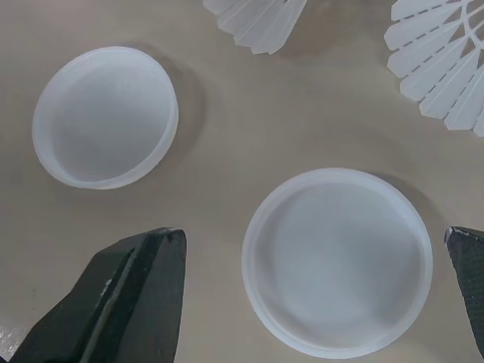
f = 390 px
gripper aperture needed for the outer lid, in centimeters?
Around 6.6 centimetres, I'd say.
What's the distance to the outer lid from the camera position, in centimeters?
The outer lid sits about 13.8 centimetres away.
